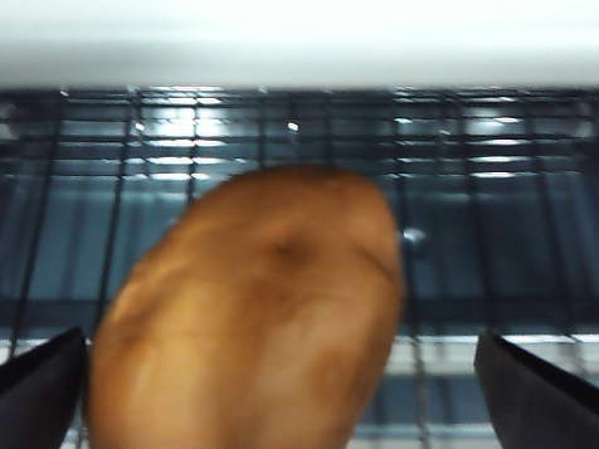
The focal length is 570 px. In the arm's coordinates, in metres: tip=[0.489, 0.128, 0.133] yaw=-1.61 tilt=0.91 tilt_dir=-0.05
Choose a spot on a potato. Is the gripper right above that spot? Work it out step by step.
Potato: at (258, 337)
Where the gripper would land: (291, 342)
Error right in the picture ≈ -0.007 m
Error up in the picture ≈ -0.011 m
Picture right, in the arm's axes = (cos(yaw), sin(yaw)) = (cos(-1.61), sin(-1.61)) = (-0.039, -0.999)
Picture up, in the arm's axes = (-sin(yaw), cos(yaw)) = (0.999, -0.039)
Move = error right × picture right + error up × picture up = -0.007 × (-0.039, -0.999) + (-0.011) × (0.999, -0.039) = (-0.011, 0.007) m
Target = tip + move = (0.489, 0.128) + (-0.011, 0.007) = (0.478, 0.135) m
Length of the move = √((-0.011)² + 0.007²) = 0.013 m
Lined up (within 0.02 m)? 0.013 < 0.02, so yes
